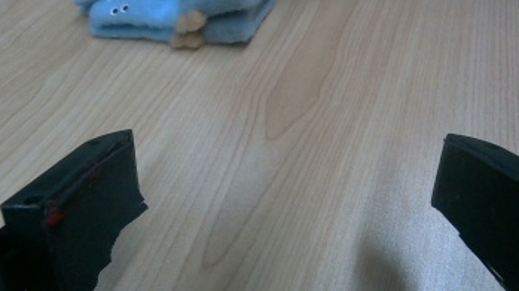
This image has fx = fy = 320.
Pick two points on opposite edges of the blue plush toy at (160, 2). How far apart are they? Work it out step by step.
Actual size ≈ 12.6 cm
Opposite edges: (75, 2), (274, 2)
Apparent size = 274 - 75 = 199 px
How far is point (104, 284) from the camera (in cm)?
11.1
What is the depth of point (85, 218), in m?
0.069
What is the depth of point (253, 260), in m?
0.113
